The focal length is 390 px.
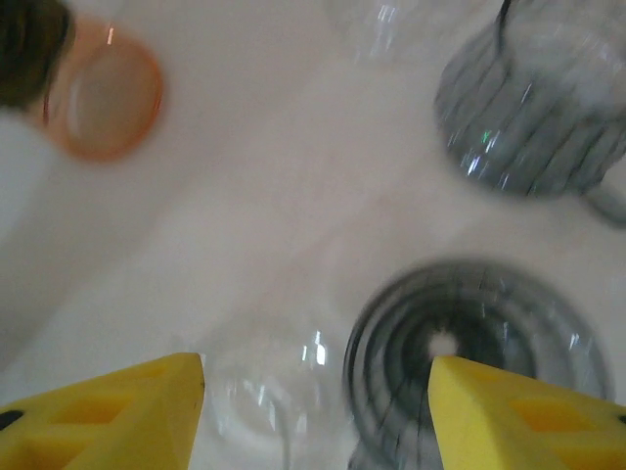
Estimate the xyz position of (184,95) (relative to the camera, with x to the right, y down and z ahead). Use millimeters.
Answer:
(-97, -107, 293)

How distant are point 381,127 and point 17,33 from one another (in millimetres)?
215

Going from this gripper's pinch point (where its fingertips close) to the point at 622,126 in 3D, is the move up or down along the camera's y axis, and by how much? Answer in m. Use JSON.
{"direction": "up", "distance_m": 0.078}

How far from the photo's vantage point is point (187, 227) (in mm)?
282

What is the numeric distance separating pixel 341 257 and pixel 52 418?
20.6cm

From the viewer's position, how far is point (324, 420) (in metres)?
0.250

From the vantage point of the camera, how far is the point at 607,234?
22.7cm

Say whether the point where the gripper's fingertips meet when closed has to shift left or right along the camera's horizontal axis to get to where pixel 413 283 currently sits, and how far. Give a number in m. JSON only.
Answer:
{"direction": "right", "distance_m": 0.044}

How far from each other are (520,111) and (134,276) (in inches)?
10.61

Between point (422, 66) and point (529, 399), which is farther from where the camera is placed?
point (422, 66)

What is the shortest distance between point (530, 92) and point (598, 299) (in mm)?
141

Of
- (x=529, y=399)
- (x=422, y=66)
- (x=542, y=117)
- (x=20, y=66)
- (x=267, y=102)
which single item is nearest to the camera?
(x=529, y=399)

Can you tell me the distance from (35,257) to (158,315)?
0.121 metres

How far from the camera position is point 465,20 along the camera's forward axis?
25.6 cm

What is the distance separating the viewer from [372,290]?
252 millimetres

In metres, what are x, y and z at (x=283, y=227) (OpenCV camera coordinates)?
(-0.019, -0.005, 0.268)

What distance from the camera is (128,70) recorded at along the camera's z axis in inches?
11.96

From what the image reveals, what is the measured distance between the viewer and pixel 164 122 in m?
0.294

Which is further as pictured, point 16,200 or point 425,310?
point 16,200

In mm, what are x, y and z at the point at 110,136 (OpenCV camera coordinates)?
(-158, -77, 300)

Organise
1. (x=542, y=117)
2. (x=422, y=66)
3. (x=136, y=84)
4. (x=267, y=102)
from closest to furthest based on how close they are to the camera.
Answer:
1. (x=542, y=117)
2. (x=422, y=66)
3. (x=267, y=102)
4. (x=136, y=84)

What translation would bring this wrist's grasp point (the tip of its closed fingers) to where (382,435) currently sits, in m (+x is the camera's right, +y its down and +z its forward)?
(0.031, 0.057, 0.079)

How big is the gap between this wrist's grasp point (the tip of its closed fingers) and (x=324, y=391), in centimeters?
17.2

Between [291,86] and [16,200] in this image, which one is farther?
[16,200]

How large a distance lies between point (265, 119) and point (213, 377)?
0.186m

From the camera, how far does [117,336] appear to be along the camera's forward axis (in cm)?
28.5

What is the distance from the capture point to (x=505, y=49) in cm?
16.0
